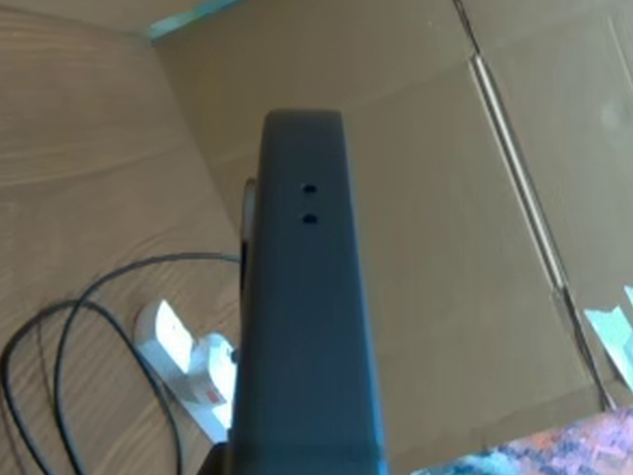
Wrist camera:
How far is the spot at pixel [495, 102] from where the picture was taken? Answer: 105.5 centimeters
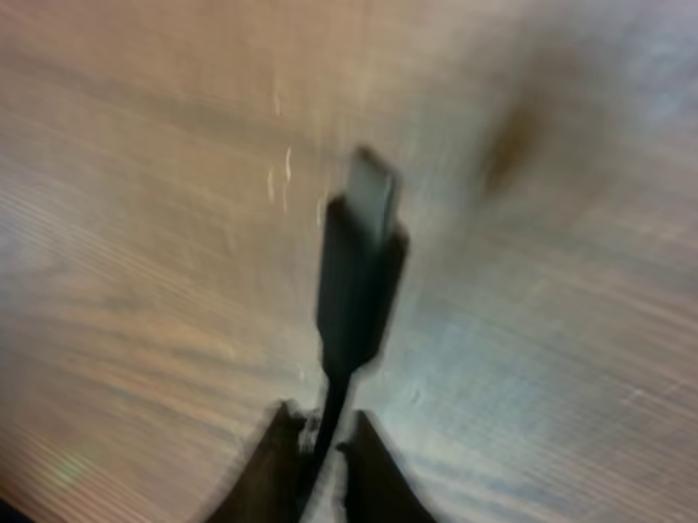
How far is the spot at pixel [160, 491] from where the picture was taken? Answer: 24.8 centimeters
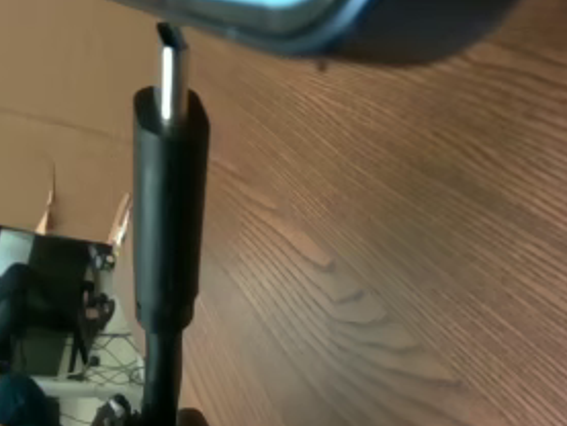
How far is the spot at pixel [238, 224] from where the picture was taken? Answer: 59.8 centimeters
